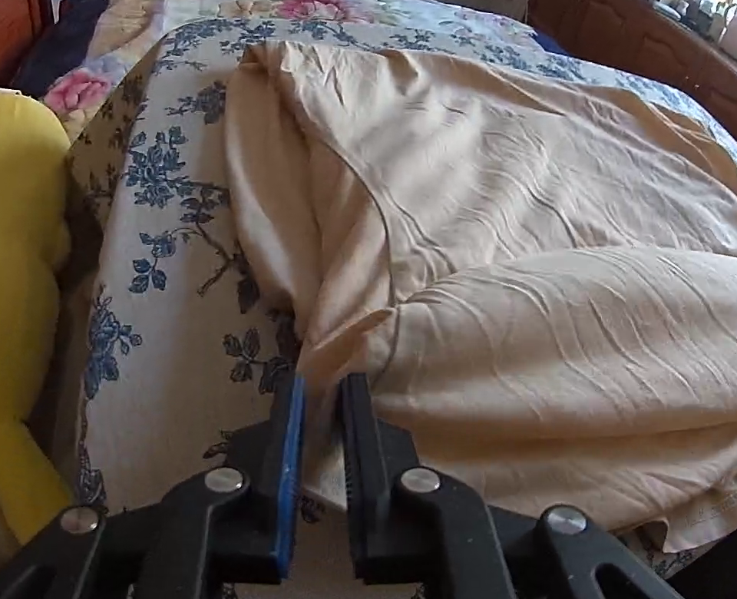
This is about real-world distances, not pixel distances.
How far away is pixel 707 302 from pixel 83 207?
518mm

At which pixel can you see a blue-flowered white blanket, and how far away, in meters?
[170, 250], 0.196 meters

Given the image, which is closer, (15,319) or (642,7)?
(15,319)

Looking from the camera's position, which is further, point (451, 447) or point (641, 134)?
point (641, 134)

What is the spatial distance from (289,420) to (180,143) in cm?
20.4

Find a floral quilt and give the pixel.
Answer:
[316, 12]

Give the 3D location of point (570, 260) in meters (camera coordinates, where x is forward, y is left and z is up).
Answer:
(0.163, -0.075, 0.013)

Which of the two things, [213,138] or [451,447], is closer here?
[451,447]

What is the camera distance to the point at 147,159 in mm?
229

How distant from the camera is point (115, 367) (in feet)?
0.518

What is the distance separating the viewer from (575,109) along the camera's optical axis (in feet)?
1.189

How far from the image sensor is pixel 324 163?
21.9 centimetres

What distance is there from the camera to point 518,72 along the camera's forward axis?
37.7cm

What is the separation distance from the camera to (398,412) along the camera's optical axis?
13.1 centimetres

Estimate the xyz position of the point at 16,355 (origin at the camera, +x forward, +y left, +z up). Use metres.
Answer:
(0.297, 0.276, -0.050)

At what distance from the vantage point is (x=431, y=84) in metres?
0.329

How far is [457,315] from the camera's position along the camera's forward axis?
0.139m

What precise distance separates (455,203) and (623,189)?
166mm

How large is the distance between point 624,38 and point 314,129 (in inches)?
75.49

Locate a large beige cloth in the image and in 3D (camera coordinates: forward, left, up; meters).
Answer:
(546, 235), at (0.235, -0.094, 0.032)
